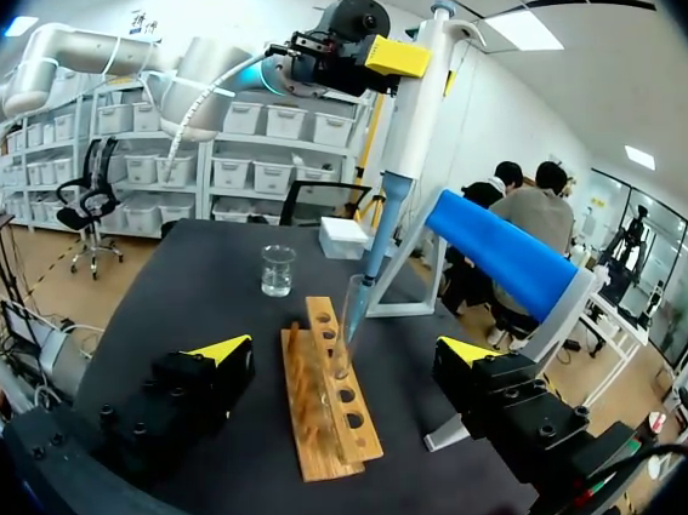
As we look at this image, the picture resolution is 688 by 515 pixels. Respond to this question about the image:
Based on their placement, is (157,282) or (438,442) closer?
(438,442)

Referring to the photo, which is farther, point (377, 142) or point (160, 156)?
point (377, 142)

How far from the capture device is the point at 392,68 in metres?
0.127

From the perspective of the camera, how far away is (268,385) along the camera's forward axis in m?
0.309

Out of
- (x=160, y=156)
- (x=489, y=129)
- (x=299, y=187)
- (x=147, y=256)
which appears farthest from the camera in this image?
(x=489, y=129)

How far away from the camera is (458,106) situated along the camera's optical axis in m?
2.294

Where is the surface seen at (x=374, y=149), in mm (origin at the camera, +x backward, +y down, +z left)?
(-2325, -1047, -293)

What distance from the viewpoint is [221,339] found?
13.96 inches

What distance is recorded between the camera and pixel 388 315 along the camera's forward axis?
0.502m

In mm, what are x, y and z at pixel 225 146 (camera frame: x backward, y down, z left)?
(-1901, -960, 1034)

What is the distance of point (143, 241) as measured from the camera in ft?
5.825

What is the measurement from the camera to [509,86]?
2.244 meters

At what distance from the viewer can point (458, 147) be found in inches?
99.93

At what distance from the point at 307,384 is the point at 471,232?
0.985 feet

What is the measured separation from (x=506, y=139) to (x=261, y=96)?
117.19 inches

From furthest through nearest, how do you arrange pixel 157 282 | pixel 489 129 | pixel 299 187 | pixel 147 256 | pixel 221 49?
pixel 489 129 > pixel 147 256 > pixel 299 187 > pixel 157 282 > pixel 221 49

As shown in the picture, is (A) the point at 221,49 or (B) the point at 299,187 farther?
(B) the point at 299,187

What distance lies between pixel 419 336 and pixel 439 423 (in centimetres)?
19.2

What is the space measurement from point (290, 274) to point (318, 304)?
14.8cm

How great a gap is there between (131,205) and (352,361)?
2256 mm

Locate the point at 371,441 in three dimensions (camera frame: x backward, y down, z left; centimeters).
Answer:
(-18.9, 16.9, -2.5)

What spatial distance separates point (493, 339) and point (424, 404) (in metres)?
1.678

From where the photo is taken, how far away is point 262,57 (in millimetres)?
209
